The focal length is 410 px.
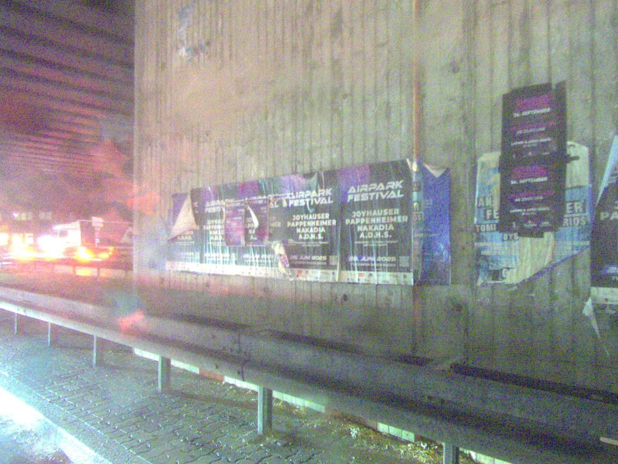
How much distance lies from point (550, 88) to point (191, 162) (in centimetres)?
321

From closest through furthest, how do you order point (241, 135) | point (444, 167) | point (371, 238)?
point (444, 167) → point (371, 238) → point (241, 135)

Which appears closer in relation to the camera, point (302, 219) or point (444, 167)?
point (444, 167)

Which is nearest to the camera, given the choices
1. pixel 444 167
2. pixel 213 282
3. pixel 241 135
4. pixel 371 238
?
pixel 444 167

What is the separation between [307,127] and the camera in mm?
3314

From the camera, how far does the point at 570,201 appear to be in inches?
86.2

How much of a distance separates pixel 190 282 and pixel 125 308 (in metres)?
5.28

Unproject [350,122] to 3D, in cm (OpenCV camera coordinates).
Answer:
(31, -79, 311)

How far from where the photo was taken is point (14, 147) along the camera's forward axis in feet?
50.0

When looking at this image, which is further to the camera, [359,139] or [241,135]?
[241,135]

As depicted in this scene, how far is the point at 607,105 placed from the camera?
211cm

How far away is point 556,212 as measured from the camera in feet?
7.40

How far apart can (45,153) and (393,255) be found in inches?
682

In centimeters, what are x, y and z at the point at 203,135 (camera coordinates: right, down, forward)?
(-106, -95, 418)

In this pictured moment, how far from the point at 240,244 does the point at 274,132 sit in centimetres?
103

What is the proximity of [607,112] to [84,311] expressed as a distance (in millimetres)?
9027

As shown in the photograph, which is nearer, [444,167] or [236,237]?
[444,167]

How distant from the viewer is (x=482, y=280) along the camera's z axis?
2.46 m

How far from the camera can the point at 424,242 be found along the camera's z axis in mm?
2743

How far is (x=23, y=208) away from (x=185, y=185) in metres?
65.4

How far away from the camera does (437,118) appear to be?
2.72m

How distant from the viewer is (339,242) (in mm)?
3101

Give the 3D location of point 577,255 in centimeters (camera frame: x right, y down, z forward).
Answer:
(141, 12, 220)
